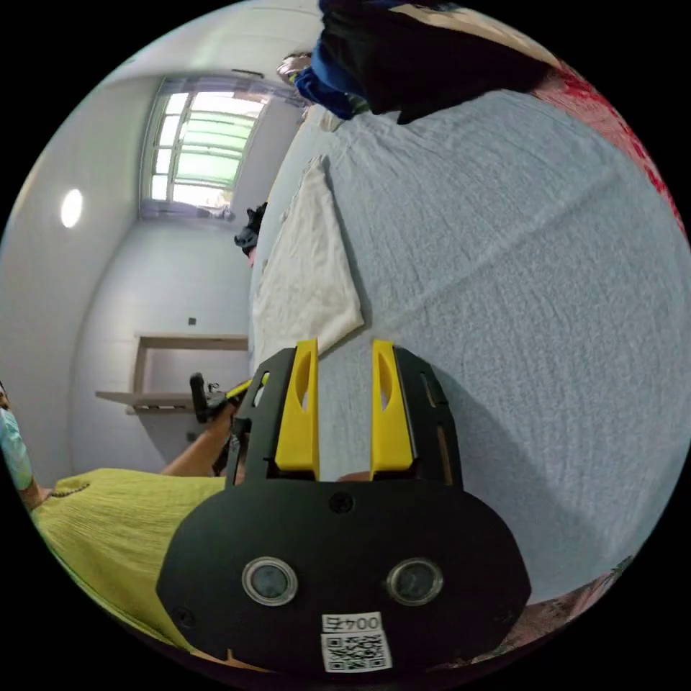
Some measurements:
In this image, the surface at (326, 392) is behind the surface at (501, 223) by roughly twenty-five centimetres.
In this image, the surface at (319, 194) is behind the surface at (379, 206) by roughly fourteen centimetres.
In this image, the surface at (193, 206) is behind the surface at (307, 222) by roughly two hundred sixty-eight centimetres.
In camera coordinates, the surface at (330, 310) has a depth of thirty-four centimetres.
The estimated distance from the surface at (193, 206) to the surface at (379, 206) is five hundred forty-one centimetres.
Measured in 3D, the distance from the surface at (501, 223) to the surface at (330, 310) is twenty-seven centimetres.
